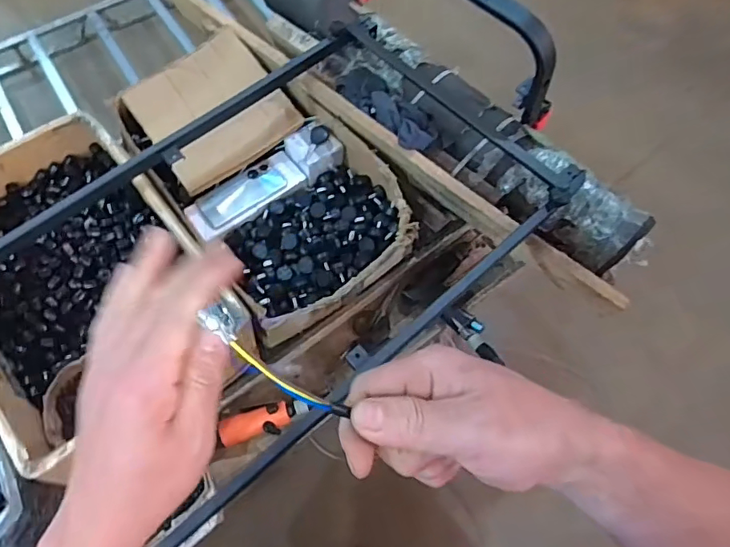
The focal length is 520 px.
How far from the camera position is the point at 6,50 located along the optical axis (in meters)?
1.913

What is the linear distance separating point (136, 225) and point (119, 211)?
0.148 ft

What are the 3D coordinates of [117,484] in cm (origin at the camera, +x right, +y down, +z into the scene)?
(-13.4, 11.4, 27.3)

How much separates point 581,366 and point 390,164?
41.76 inches

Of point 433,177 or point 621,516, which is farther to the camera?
point 433,177

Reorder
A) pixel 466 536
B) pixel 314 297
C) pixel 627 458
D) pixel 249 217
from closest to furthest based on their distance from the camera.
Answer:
pixel 627 458, pixel 314 297, pixel 249 217, pixel 466 536

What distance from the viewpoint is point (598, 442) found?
1.034 ft

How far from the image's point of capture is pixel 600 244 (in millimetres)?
846

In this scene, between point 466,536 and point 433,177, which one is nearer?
point 433,177

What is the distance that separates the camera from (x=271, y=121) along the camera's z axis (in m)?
0.950

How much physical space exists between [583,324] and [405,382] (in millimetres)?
1373

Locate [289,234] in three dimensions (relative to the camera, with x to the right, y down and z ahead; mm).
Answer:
(-131, -68, 881)

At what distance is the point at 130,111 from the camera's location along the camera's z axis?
913mm

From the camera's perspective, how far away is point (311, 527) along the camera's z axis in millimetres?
1369

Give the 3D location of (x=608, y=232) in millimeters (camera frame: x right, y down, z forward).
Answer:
(369, -65, 844)

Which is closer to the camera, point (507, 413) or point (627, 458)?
point (507, 413)

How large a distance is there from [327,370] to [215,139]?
1.546 ft

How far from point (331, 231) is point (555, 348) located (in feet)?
3.576

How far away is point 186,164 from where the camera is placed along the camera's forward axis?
90.2cm

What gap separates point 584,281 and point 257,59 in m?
0.692

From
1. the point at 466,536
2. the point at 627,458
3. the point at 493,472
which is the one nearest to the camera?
the point at 493,472

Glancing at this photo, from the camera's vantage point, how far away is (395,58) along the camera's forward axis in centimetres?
93.6

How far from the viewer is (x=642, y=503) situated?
333 millimetres
